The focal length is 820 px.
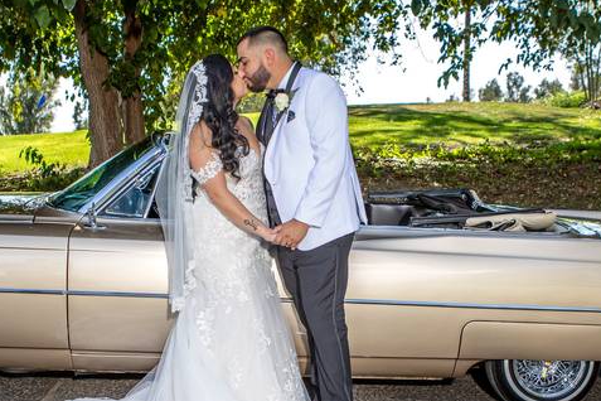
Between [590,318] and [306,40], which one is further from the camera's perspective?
[306,40]

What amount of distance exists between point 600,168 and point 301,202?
1065 cm

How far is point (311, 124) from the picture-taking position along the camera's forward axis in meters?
3.83

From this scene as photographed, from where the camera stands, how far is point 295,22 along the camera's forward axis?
1229cm

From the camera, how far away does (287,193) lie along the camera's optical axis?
3.87m

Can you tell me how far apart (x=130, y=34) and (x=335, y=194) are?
20.9 ft

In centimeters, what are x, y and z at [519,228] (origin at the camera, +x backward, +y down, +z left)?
(-470, 16, -124)

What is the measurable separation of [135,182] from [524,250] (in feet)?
7.00

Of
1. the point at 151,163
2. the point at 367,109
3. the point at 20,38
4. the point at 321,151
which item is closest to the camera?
the point at 321,151

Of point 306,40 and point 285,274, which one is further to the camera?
point 306,40

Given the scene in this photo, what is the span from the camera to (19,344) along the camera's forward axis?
4408mm

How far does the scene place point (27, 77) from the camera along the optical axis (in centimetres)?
1095

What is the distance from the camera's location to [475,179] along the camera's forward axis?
42.9ft

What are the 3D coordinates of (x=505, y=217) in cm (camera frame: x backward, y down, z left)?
(-471, 10, -116)

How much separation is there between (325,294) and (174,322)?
32.7 inches

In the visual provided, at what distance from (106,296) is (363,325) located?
1368 mm

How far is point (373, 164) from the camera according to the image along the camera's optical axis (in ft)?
48.1

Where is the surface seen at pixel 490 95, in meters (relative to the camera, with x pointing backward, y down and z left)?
(-70.30, -8.73, -15.90)

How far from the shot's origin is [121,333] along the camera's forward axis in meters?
4.35

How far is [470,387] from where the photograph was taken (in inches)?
198

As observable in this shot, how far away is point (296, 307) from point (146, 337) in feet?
2.72

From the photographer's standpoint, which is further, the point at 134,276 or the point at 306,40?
the point at 306,40

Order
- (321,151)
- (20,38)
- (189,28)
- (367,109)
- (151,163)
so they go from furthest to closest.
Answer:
(367,109) → (189,28) → (20,38) → (151,163) → (321,151)
